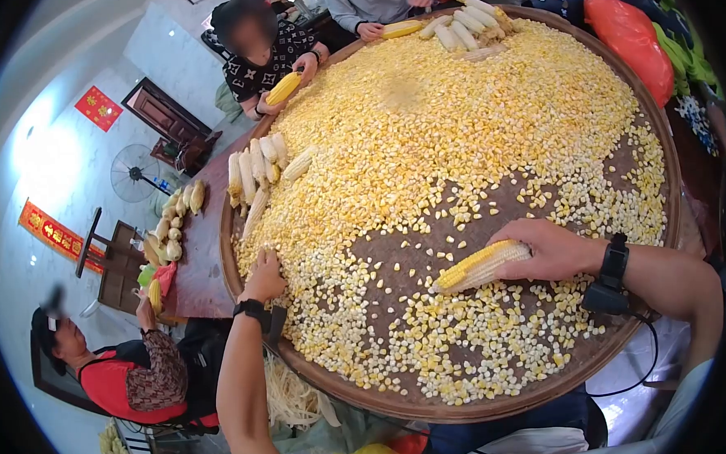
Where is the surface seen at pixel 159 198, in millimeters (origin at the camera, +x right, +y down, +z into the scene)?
(-2624, -329, 2439)

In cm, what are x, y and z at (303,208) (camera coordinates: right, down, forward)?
(-13.7, -4.2, 56.5)

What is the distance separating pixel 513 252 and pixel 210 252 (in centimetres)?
92.6

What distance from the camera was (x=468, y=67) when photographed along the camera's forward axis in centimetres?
49.7

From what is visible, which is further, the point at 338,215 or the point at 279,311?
the point at 338,215

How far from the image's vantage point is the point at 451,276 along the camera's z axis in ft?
1.104

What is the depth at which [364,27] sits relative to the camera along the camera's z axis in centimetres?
73.0

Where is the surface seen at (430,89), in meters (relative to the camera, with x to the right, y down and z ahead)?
(0.160, -0.317, 0.508)

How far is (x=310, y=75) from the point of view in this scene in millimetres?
730

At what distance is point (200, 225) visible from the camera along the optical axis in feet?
3.145

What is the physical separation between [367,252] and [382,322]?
0.442 feet

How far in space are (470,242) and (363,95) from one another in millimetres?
466

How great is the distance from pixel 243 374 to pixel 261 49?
3.716 ft

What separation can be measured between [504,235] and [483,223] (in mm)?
75

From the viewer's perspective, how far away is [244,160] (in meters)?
0.717

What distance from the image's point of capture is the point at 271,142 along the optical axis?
2.453 feet

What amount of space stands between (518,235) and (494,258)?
4.8cm

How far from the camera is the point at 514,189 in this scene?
0.373 m

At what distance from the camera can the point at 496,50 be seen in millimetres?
468
